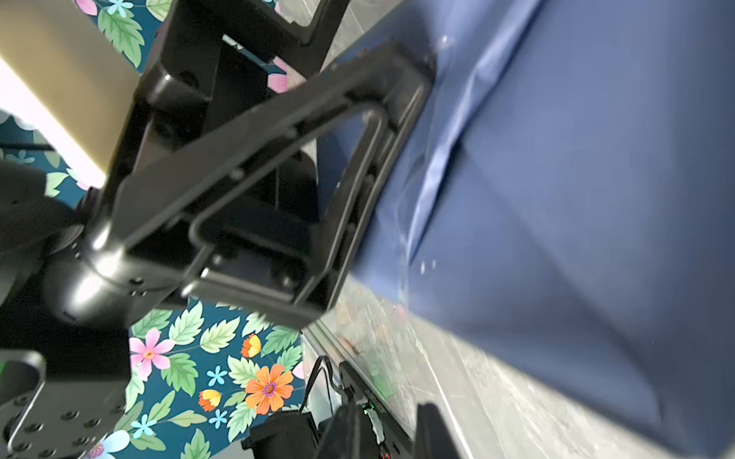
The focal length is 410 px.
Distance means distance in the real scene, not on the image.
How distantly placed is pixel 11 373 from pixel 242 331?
570 millimetres

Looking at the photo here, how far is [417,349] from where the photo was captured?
397 millimetres

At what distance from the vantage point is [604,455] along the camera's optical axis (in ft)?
0.750

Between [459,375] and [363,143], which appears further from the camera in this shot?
[459,375]

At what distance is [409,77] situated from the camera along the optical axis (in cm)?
9.0

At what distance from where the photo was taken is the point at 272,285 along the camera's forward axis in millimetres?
120

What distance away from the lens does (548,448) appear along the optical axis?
26.6 cm

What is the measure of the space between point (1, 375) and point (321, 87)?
21.5 cm

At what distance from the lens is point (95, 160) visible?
0.130 m

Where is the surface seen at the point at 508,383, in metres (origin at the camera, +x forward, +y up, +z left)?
(0.289, -0.098, -0.098)

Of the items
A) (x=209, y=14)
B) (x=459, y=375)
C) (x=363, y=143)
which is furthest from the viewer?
(x=459, y=375)

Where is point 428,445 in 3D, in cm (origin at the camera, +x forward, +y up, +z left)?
(8.4, -3.9, -1.2)

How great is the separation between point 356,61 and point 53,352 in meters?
0.196

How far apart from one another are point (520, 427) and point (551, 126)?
0.917ft

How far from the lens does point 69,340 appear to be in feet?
0.665

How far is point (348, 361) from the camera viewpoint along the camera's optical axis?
0.578m

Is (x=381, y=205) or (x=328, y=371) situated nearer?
(x=381, y=205)

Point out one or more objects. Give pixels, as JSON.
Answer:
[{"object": "paper", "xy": [657, 153]}]
